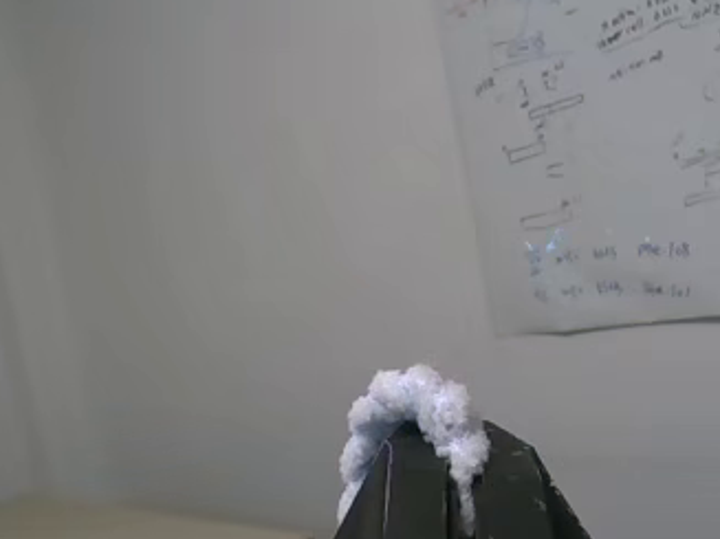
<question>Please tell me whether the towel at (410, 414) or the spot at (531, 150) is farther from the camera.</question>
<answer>the spot at (531, 150)</answer>
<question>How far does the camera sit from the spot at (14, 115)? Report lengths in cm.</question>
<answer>209 cm</answer>
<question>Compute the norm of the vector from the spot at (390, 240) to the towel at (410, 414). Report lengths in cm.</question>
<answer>126 cm</answer>
